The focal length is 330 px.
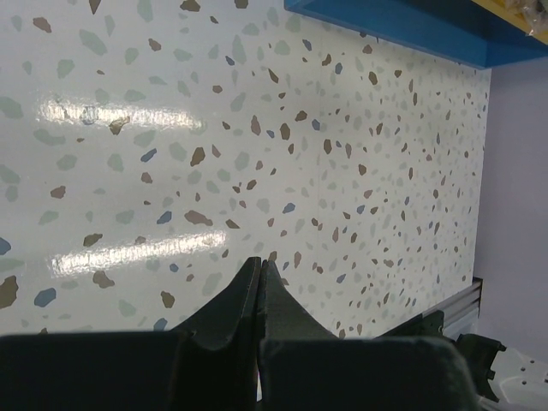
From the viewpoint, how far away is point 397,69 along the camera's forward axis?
49.5cm

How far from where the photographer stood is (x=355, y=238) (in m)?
0.482

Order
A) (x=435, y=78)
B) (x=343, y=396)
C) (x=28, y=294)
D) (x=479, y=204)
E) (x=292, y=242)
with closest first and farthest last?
1. (x=343, y=396)
2. (x=28, y=294)
3. (x=292, y=242)
4. (x=435, y=78)
5. (x=479, y=204)

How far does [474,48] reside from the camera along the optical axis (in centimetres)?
61.2

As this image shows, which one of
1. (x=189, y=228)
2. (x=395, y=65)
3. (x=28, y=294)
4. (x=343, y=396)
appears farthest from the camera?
(x=395, y=65)

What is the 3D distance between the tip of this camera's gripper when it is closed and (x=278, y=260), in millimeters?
252

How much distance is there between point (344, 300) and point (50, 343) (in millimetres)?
481

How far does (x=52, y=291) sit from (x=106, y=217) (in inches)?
2.72

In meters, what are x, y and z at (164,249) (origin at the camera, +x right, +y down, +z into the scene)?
(-0.107, 0.038, 0.310)

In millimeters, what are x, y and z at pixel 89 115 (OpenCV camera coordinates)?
(-148, -73, 258)

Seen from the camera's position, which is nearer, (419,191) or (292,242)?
(292,242)

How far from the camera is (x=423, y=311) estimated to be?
25.18 inches

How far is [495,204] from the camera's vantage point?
29.46 inches

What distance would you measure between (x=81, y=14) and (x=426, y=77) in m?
0.500

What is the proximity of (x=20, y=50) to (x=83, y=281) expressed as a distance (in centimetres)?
17.5

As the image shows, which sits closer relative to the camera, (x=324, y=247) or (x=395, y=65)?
(x=324, y=247)

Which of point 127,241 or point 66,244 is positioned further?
point 127,241

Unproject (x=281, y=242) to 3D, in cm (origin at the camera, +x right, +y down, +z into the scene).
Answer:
(0.2, 4.1, 39.6)

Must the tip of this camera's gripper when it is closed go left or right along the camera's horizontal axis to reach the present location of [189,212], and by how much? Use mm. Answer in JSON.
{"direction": "left", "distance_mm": 78}

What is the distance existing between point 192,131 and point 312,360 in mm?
305

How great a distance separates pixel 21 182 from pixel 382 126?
1.421 feet

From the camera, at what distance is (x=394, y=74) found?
1.615ft

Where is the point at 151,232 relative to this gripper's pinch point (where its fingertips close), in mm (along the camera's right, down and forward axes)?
(-107, -3, 152)

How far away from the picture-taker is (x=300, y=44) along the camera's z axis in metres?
0.377

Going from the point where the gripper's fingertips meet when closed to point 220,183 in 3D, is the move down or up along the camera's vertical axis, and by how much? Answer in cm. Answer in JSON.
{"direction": "up", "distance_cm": 4.9}

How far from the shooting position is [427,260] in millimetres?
624

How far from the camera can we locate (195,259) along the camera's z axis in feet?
1.083
